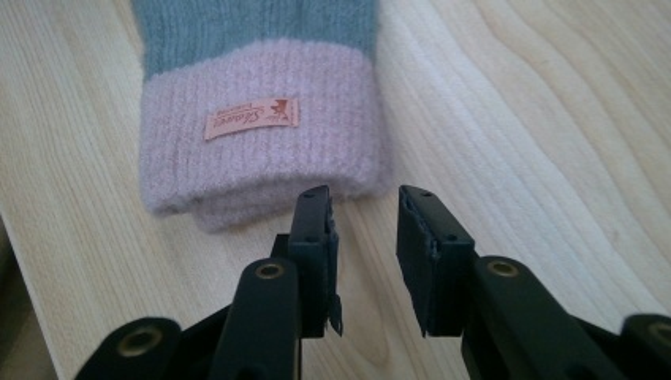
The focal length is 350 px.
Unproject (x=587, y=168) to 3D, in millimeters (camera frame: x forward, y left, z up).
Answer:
(139, -103, 9)

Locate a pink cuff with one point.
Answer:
(261,143)

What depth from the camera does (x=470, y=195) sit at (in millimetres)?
140

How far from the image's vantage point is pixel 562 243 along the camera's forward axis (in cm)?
13.5

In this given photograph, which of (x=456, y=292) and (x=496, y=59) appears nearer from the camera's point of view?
(x=456, y=292)

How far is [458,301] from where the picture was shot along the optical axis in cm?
7.4

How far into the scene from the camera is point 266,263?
0.230ft

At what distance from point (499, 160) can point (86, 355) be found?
7.34 inches

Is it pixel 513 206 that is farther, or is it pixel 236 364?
pixel 513 206

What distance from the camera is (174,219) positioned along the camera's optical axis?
145 mm

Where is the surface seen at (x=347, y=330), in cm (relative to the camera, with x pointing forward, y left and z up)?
(13.4, -0.5, -5.5)

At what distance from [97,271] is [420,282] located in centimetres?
13.5

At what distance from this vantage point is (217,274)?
0.460 ft

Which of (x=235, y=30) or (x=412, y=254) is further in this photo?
(x=235, y=30)

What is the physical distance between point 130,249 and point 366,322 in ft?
0.335

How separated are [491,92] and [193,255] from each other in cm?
14.2

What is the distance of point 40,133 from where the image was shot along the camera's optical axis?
0.507 feet

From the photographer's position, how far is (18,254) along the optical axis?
0.147 metres
